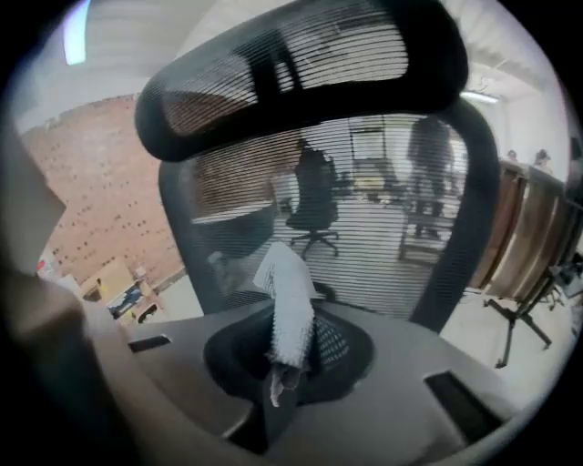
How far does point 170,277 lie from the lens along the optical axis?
4.322 ft
